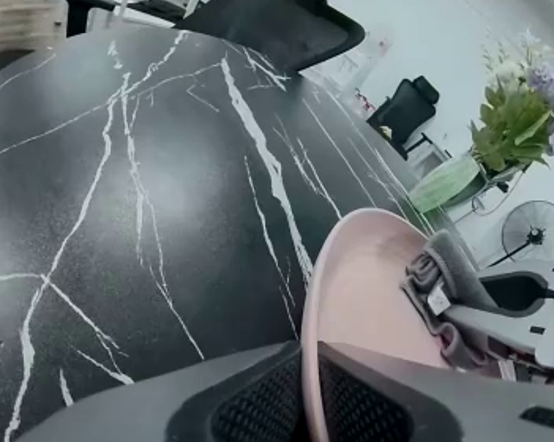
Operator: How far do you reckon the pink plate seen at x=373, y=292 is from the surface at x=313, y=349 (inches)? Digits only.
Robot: 3.4
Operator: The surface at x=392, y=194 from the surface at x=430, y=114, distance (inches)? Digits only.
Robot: 98.4
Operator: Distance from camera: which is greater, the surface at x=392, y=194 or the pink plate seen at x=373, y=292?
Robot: surface at x=392, y=194
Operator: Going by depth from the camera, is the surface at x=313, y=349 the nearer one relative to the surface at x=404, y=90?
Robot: Yes.
